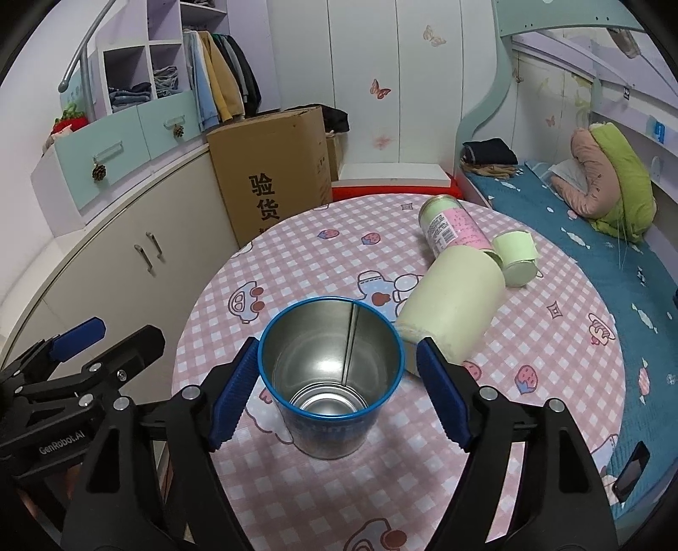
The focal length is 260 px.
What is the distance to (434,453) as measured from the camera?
0.158m

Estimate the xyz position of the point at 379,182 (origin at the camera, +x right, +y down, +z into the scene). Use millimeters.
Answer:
(230, -509, 1401)

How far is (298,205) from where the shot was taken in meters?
1.097

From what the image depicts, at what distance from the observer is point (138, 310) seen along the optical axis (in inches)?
25.43

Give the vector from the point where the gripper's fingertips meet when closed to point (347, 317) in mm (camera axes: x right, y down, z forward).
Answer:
(3, -12, 11)

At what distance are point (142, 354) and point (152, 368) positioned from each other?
85.1 centimetres

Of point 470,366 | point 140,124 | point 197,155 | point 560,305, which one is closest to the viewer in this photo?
point 470,366

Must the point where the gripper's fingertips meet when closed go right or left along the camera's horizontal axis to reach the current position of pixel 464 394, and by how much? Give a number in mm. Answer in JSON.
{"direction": "right", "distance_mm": 39}

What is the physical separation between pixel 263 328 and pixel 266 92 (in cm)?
160.3

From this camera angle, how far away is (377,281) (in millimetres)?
315

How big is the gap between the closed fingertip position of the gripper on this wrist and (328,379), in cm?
3.1

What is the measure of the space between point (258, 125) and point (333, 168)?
22.98 inches

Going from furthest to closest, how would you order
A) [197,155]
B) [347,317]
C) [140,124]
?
[197,155], [140,124], [347,317]

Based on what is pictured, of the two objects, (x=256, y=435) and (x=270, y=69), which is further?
(x=270, y=69)

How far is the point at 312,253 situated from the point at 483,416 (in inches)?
12.92

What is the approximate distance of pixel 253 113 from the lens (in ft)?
4.282

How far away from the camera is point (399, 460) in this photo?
159 millimetres

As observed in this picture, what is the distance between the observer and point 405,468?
6.01 inches

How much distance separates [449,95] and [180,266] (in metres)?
1.736

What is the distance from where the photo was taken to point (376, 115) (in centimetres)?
141.3

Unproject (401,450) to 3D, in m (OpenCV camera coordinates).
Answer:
(0.048, 0.139, 0.165)

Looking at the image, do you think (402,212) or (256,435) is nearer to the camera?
(256,435)

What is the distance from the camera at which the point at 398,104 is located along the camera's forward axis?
4.413 ft

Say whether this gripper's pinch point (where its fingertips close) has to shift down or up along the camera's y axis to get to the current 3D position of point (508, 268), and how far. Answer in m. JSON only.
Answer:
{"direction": "up", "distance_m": 0.042}

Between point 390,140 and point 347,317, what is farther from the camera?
point 390,140

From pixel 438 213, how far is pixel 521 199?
1.149 meters

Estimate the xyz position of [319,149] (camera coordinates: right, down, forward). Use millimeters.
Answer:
(-85, -540, 1048)
